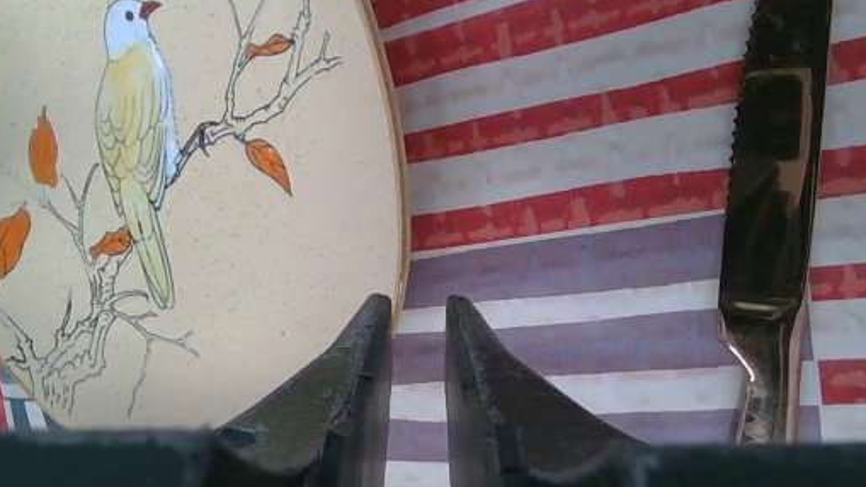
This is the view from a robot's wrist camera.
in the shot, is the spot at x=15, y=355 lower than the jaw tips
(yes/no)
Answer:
Yes
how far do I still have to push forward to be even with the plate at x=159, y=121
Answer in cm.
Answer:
About 8.7 centimetres
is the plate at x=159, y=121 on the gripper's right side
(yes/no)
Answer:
No
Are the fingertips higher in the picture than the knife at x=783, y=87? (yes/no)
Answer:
No
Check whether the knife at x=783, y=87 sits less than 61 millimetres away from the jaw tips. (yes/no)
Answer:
No
